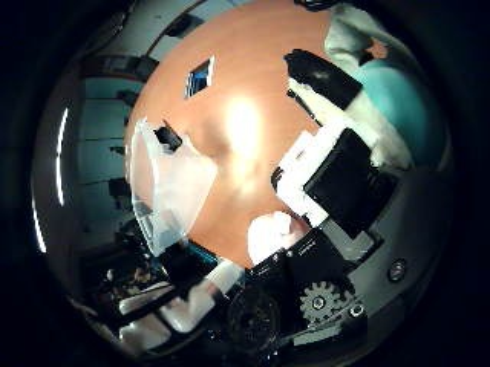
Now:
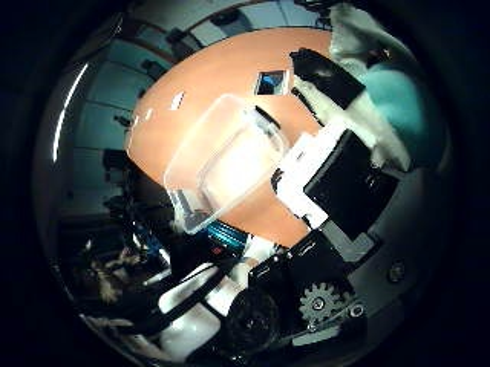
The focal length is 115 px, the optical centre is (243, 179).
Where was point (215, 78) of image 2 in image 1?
[162, 94]
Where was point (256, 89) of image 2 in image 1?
[187, 92]
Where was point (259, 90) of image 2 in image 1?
[193, 89]
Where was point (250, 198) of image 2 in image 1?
[201, 216]
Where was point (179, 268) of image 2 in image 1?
[181, 281]
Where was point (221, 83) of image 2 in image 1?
[165, 98]
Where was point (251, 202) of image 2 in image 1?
[203, 221]
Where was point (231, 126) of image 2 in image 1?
hidden
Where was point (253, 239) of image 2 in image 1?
[221, 256]
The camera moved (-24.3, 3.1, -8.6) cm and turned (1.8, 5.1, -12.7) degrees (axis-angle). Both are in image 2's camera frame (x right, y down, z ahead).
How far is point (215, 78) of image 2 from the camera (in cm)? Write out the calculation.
Same point in image 1: (162, 94)
Lens distortion: too large to triangulate
Depth by eye ≈ 58.4 cm
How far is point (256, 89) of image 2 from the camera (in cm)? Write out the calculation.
Same point in image 1: (187, 92)
Lens distortion: too large to triangulate
Depth by eye ≈ 45.9 cm
